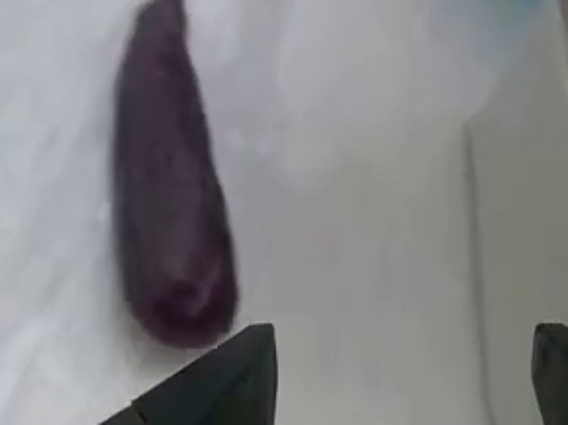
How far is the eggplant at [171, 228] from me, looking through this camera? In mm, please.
186

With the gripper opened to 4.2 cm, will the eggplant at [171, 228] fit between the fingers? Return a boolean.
True

